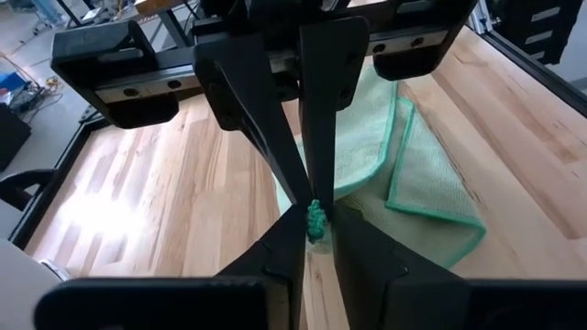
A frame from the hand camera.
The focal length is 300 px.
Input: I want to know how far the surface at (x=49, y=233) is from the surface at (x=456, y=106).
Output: 0.609 m.
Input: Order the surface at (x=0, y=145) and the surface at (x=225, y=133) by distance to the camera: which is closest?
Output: The surface at (x=225, y=133).
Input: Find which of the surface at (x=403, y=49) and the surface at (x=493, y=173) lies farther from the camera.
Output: The surface at (x=493, y=173).
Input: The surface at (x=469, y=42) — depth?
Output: 0.446 m.
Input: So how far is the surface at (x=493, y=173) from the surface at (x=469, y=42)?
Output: 0.252 m.
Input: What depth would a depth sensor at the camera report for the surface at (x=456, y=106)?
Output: 0.371 m.
